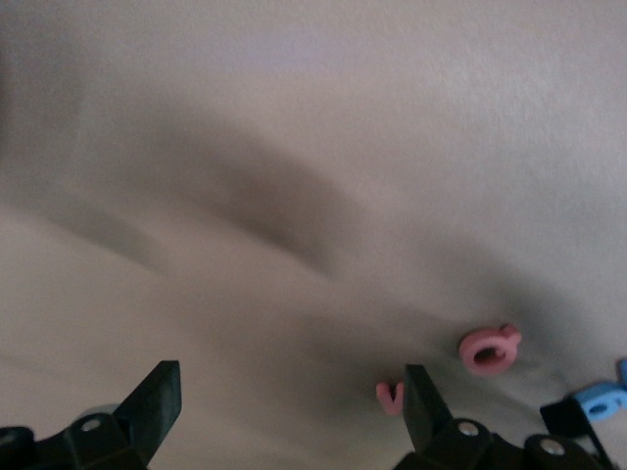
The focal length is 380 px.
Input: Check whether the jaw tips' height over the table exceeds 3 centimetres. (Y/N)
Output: Y
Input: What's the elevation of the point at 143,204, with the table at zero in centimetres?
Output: 0.0
